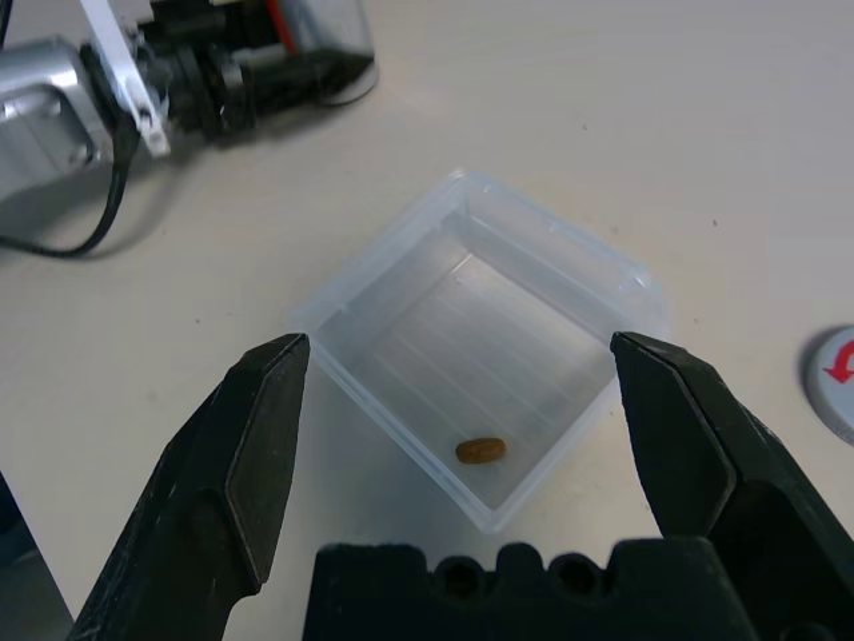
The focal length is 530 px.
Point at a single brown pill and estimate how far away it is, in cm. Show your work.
Location: (482, 450)
Endpoints: (455, 453), (507, 448)
Size in pixels = sqrt((507 - 455)^2 + (453 - 448)^2) = 52 px
Physical size ≈ 2.1 cm
Depth = focal length * physical size / size in pixels = 530 * 2.1 / 52 = 21.4 cm
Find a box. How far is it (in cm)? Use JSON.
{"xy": [467, 333], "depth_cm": 25.3}
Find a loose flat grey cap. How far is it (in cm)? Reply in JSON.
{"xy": [838, 381], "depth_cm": 20.1}
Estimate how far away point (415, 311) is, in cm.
26.5
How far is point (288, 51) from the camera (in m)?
0.307
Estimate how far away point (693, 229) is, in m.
0.260
